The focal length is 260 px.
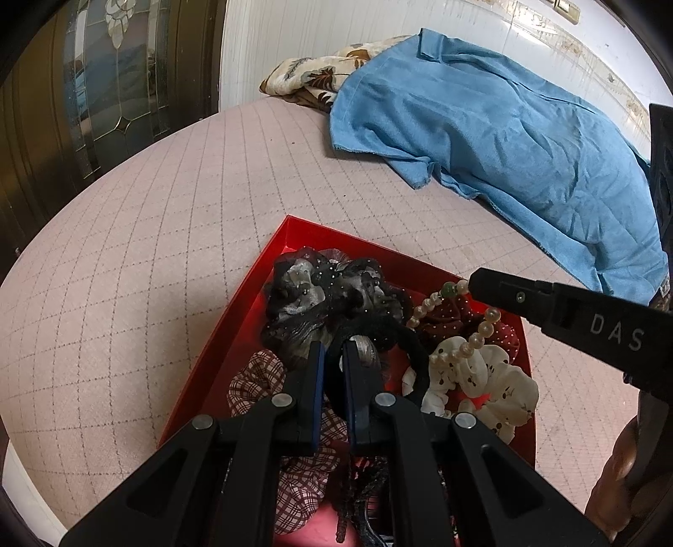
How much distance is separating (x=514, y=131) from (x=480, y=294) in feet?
1.49

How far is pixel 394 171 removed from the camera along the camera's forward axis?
15.31 inches

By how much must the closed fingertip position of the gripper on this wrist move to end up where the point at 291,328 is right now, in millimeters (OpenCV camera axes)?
(-24, -8, 13)

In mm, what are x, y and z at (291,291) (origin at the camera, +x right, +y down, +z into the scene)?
(-25, 5, 149)

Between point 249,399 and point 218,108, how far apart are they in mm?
1054

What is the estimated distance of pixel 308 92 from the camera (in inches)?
18.61

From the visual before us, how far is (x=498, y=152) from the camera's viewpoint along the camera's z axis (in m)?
0.35

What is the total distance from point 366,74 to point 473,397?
56.8 centimetres

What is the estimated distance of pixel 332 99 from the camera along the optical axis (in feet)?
1.43

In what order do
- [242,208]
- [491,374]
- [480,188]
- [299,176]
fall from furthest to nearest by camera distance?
1. [480,188]
2. [299,176]
3. [242,208]
4. [491,374]

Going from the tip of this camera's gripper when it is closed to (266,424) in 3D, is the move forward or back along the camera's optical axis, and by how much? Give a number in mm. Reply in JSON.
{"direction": "back", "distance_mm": 64}

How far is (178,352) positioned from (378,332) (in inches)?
5.35

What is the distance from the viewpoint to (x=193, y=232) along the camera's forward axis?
227 mm

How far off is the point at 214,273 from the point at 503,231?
0.43 m

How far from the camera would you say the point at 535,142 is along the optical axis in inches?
12.96

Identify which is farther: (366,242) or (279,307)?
(366,242)

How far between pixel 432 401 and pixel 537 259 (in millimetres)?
367

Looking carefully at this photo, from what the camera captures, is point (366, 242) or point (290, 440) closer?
point (290, 440)

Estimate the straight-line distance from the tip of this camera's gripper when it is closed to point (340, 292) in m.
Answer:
0.04

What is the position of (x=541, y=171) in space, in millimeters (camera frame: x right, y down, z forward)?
(387, -207, 333)

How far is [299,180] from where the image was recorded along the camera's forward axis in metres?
0.32

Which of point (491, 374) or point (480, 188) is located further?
point (480, 188)

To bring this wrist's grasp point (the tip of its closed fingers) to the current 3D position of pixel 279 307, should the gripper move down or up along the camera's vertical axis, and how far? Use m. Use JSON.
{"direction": "up", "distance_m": 0.020}

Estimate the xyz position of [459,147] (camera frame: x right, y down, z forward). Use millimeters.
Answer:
(225, -243, 380)

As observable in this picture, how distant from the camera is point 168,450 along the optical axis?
50mm

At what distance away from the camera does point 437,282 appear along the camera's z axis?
0.715 ft

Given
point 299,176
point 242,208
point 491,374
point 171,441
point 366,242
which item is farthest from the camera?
point 299,176
